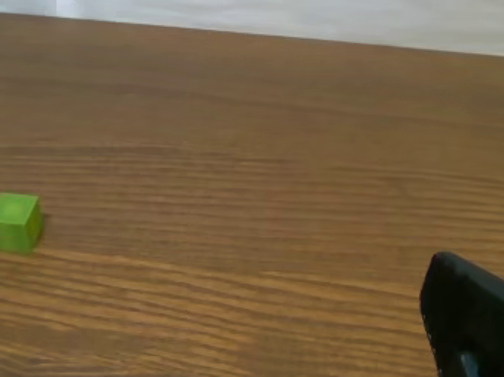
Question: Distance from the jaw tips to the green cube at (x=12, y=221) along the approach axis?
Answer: Approx. 167 millimetres.

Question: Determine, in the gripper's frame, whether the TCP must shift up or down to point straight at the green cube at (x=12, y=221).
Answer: Down.

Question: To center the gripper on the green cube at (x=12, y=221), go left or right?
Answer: Left.

